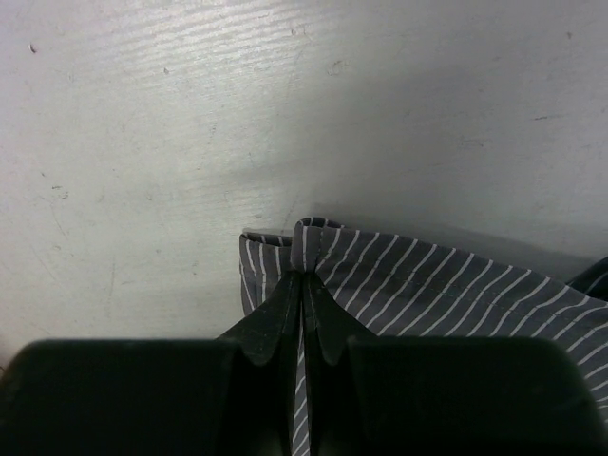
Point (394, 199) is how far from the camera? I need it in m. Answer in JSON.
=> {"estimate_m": 0.140}
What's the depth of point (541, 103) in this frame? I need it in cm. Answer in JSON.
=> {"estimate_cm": 11.9}
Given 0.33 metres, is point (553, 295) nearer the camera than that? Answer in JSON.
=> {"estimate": true}
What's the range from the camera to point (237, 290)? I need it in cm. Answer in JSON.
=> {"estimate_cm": 16.9}
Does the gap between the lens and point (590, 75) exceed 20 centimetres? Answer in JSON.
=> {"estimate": false}
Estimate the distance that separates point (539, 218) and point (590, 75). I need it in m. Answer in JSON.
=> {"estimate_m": 0.050}
